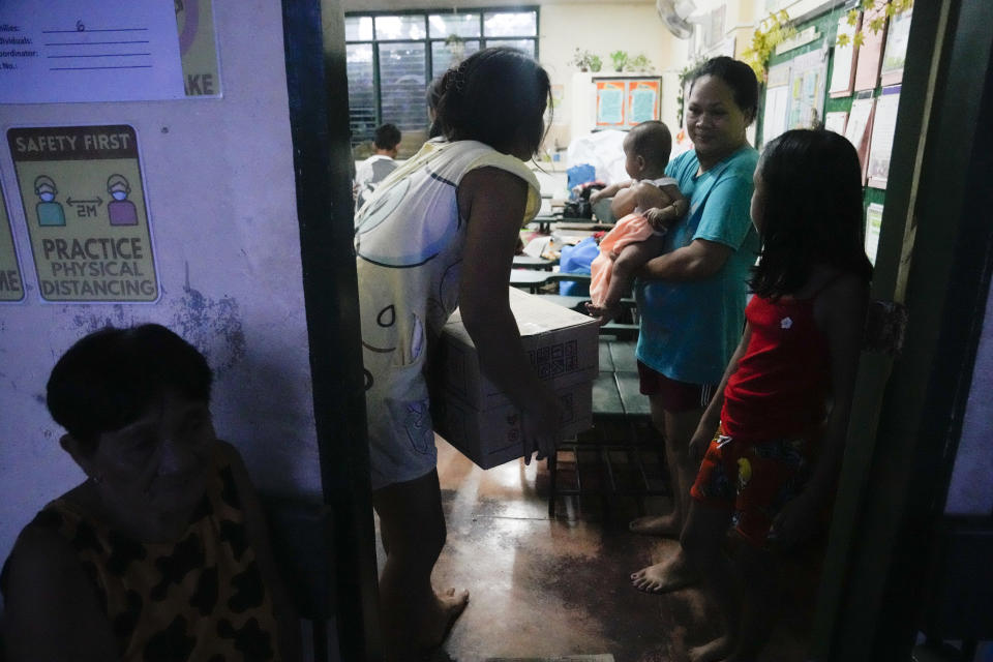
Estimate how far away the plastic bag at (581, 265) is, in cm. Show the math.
Opposite edges: (585, 237), (584, 296)
Physical size: about 31.3 cm
Size in the image = sqrt((585 - 584)^2 + (296 - 237)^2) = 59 px
Focal length: about 630 px
Distance = focal length * physical size / size in the image = 630 * 31.3 / 59 = 334.2 cm
